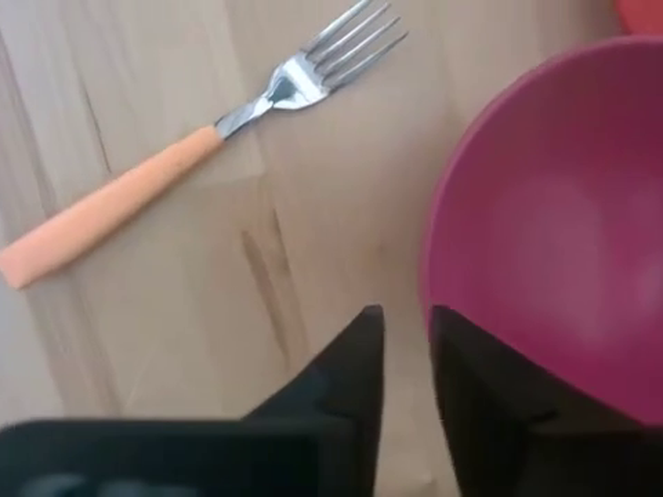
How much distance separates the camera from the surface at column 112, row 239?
Around 211 mm
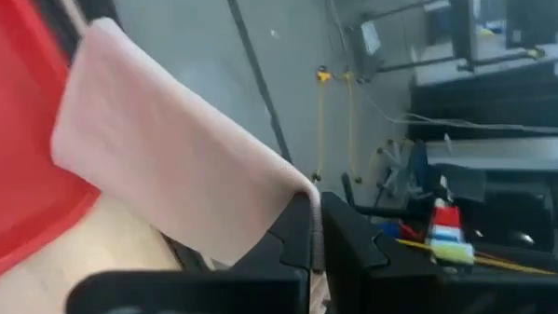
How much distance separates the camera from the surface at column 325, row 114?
Around 2497 mm
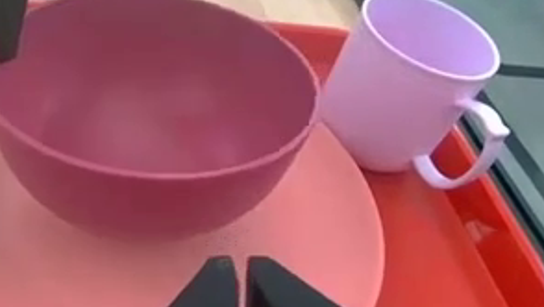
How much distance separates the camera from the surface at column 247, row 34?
Around 306 mm
